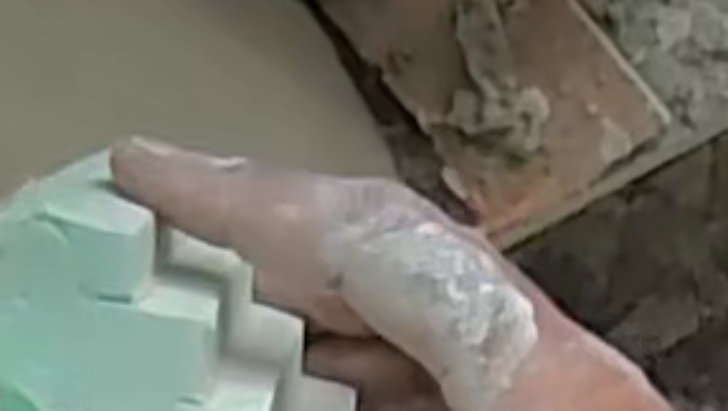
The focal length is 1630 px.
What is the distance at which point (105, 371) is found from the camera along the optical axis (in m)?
0.270

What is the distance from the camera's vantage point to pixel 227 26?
0.556m

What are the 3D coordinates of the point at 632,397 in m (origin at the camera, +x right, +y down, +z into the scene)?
(0.043, 0.031, 0.260)

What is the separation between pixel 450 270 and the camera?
267mm

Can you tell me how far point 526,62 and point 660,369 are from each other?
0.324 metres

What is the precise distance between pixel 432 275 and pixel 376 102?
0.414 metres

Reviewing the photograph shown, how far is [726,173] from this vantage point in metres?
0.895

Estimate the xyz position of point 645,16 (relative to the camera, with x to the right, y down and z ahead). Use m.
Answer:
(0.114, -0.076, 0.651)

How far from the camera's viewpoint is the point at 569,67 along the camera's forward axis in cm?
64.6

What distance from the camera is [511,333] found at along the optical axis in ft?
0.867

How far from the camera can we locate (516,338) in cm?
26.4

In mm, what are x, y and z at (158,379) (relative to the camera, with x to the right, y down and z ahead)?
(-34, 29, 271)

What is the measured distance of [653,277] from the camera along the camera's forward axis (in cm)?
90.7

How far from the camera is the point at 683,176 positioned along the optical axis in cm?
88.8
